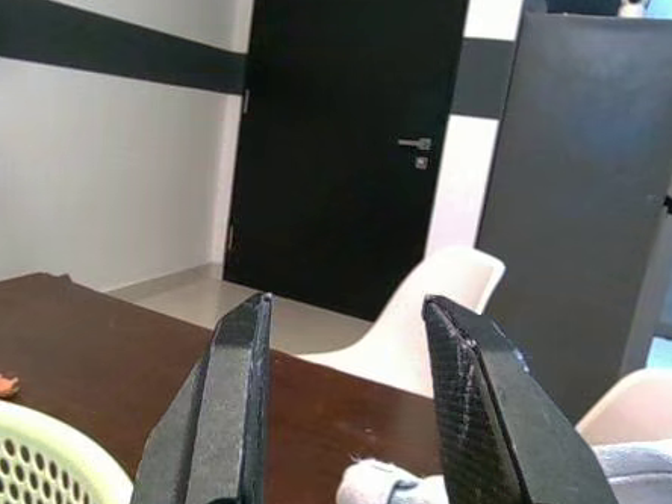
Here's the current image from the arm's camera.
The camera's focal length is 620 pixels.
Operator: Work out whether the surface at (359, 439) or the surface at (497, 333) is the more distant one. Return JSON.
Robot: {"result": "surface at (359, 439)"}
Operator: Estimate the distance that separates the surface at (497, 333) and the surface at (212, 383). I need it in inches. Return JSON.
Robot: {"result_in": 1.7}
Operator: depth of the surface at (432, 277)
I need it in inches. Return JSON.
Robot: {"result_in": 47.6}
